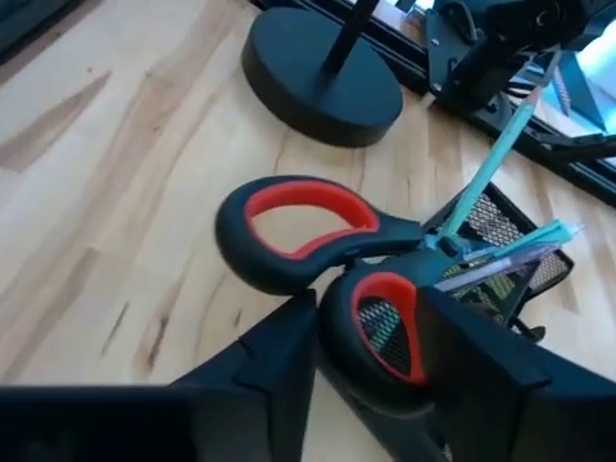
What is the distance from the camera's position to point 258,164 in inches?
11.70

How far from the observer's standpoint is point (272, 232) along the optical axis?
0.271 metres

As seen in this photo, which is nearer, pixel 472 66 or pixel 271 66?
pixel 271 66

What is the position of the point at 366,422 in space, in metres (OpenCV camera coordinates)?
(0.032, 0.104, 0.222)

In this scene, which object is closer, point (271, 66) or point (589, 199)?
point (271, 66)

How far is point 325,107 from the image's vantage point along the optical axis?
0.329 meters

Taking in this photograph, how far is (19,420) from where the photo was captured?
0.117ft

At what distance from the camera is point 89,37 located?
29.5 cm

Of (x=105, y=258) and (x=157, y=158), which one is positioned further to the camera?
(x=157, y=158)

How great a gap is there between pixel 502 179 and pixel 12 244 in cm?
42.3

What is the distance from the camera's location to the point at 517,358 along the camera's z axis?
65 mm

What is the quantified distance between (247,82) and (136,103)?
94 millimetres

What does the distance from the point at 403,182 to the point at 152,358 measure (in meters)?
0.244

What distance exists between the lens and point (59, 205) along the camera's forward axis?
0.223m

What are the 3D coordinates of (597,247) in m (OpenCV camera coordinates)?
(0.324, 0.018, 0.444)

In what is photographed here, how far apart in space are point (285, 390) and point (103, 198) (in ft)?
0.673

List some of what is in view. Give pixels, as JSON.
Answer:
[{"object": "scissors", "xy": [316, 244]}, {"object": "organizer", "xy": [496, 250]}]

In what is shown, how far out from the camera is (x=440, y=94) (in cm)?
44.0
